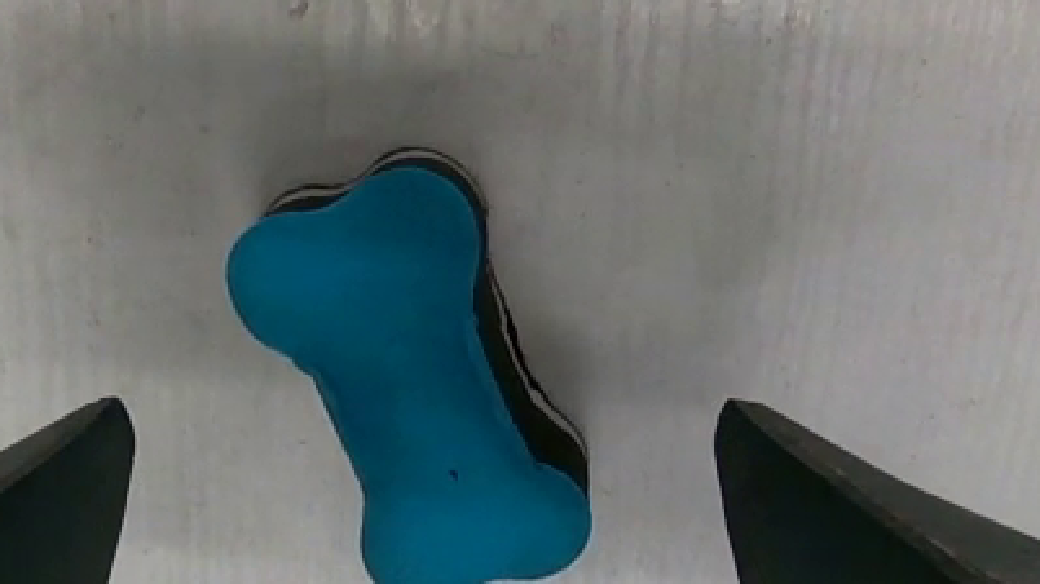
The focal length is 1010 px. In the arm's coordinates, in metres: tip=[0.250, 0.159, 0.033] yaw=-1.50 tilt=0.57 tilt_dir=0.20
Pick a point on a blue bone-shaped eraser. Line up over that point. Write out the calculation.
Blue bone-shaped eraser: at (407, 391)
Going straight down, the gripper lands at: (424, 414)
Gap right in the picture ≈ -0.002 m
Gap up in the picture ≈ 0.004 m
Picture right, in the arm's axes = (cos(yaw), sin(yaw)) = (cos(-1.50), sin(-1.50)) = (0.071, -0.997)
Picture up, in the arm's axes = (-sin(yaw), cos(yaw)) = (0.997, 0.071)
Move = gap right × picture right + gap up × picture up = -0.002 × (0.071, -0.997) + 0.004 × (0.997, 0.071) = (0.004, 0.002) m
Goal = tip + move = (0.250, 0.159) + (0.004, 0.002) = (0.254, 0.161) m
Distance to move = √(0.004² + 0.002²) = 0.004 m
Lined up before moving (within 0.02 m)? 0.004 < 0.02, so yes
